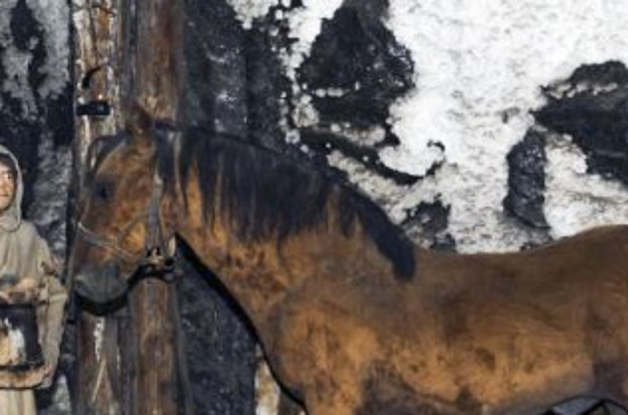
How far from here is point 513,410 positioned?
14.9 feet

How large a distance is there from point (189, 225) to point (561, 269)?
1.43 metres

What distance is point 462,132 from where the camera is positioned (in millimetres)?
6523

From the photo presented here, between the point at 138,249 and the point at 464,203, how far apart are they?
8.60ft

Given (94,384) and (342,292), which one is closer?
(342,292)

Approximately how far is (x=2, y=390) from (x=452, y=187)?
9.89 ft

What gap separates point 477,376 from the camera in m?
4.48

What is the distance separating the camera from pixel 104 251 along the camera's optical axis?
439cm

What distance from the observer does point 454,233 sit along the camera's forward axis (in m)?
6.60

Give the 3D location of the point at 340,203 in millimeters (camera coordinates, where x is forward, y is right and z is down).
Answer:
(4531, 101, -14)

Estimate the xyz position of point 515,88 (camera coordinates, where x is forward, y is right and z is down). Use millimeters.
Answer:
(6437, 1070, -634)

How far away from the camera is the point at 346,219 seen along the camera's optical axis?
453 centimetres

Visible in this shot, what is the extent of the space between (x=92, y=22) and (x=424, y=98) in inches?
75.1

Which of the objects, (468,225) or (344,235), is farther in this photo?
(468,225)

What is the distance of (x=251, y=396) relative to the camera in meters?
7.05

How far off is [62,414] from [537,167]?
326 centimetres

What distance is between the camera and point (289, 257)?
447cm

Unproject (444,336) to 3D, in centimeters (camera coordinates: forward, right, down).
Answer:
(448, 49, 49)

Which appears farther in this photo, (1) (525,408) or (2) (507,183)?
(2) (507,183)

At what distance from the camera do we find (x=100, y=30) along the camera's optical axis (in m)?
6.51

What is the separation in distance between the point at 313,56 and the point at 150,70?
0.98 meters
